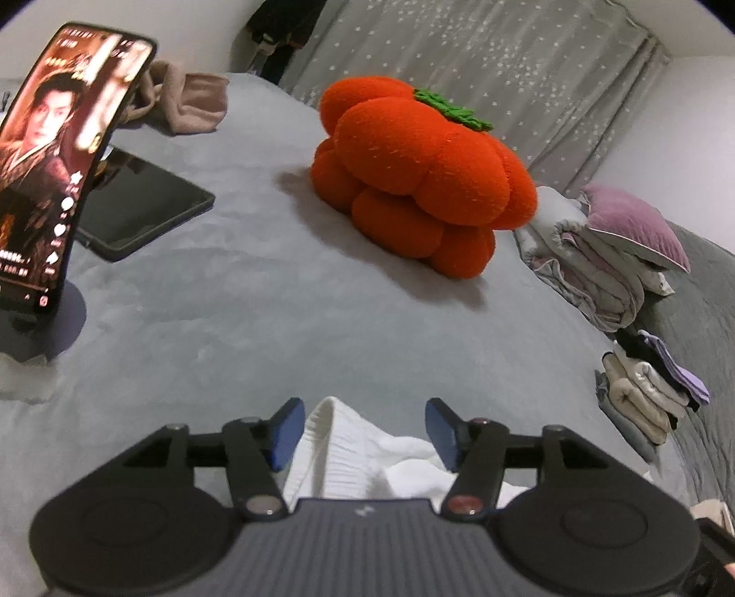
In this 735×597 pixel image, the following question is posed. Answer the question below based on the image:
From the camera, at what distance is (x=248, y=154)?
51.5 cm

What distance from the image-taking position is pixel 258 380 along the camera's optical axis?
218 mm

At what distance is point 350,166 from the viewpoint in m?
0.407

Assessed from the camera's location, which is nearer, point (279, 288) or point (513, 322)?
point (279, 288)

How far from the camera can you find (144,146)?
14.30 inches

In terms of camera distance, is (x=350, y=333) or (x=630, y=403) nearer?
(x=350, y=333)

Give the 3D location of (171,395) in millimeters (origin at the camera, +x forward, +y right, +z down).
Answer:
(176, -113, 42)

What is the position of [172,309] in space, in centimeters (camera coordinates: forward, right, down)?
(22.0, -13.7, -1.0)

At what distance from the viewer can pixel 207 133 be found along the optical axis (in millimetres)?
512

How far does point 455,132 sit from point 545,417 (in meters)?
0.388

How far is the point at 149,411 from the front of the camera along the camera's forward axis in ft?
0.525

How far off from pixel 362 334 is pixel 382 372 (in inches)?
1.69

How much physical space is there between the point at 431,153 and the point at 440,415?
0.344 m

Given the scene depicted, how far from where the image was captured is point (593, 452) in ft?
0.226

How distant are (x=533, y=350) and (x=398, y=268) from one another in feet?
0.900

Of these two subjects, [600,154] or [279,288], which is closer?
[279,288]

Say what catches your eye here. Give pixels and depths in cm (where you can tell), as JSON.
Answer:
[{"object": "grey bed sheet", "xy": [275, 321], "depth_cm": 26.7}, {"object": "purple pillow", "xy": [633, 225], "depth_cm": 81.2}, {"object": "stand", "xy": [67, 320]}, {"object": "beige garment", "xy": [193, 101], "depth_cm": 47.6}, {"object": "orange pumpkin plush", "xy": [423, 183], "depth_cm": 38.9}, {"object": "white garment", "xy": [348, 450], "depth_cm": 18.3}]

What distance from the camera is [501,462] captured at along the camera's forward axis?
7.6 cm
